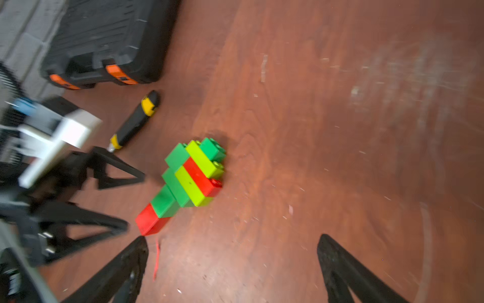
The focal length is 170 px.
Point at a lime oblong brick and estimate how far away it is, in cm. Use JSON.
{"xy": [212, 168], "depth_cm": 25.0}
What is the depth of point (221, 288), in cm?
23.5
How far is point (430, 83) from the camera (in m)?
0.211
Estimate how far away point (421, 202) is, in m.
0.188
